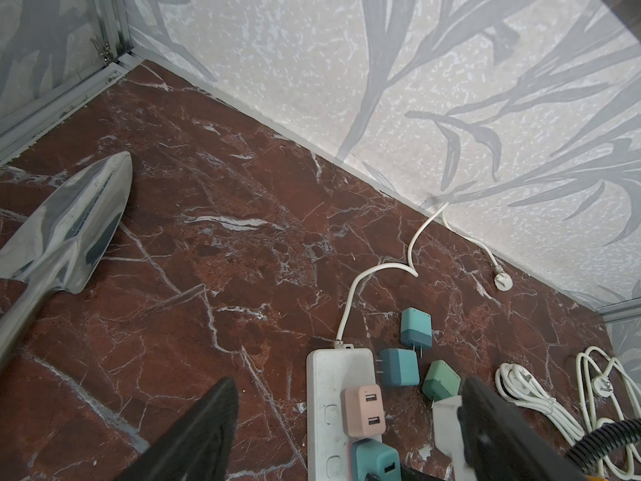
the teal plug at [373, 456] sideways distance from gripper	Right by 2.1 cm.
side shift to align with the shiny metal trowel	Left by 28.0 cm.
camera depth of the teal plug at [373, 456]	23.8 cm.
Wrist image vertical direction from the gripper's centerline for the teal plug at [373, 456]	Down.
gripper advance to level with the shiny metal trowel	15.6 cm.
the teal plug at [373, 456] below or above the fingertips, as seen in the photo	Below.
